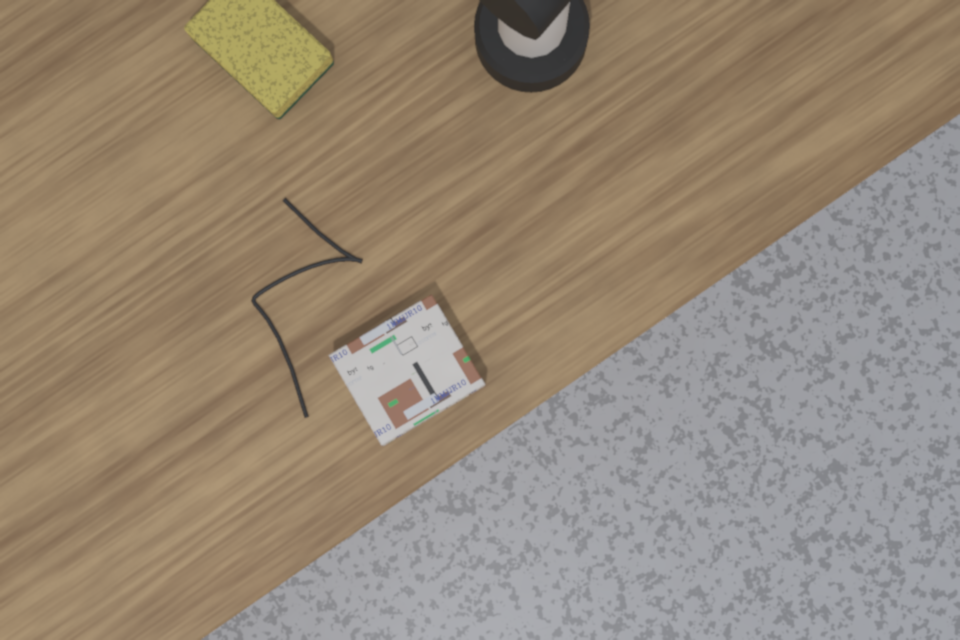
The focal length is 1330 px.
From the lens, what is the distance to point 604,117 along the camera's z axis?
966 millimetres

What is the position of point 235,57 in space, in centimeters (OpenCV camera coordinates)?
(-17.4, -18.7, 94.9)

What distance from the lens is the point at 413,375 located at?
3.029ft

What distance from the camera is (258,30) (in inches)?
37.42

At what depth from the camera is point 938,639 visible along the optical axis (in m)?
1.653

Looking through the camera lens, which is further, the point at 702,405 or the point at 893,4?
the point at 702,405

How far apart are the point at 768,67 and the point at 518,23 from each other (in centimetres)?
23.5

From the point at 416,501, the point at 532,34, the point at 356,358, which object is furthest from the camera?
the point at 416,501

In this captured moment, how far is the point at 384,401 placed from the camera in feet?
3.025

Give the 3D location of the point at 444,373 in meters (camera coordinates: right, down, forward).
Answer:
(-0.025, 0.037, 0.923)

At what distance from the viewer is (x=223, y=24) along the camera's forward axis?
95.1 cm

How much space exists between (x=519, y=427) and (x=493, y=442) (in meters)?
0.038

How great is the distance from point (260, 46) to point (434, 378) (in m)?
0.267

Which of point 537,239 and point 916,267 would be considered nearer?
point 537,239

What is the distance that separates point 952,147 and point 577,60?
3.078ft

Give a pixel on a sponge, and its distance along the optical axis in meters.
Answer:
(261, 50), 0.949 meters

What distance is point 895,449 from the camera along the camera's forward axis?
167.5 centimetres

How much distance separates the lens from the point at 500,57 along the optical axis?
0.935m
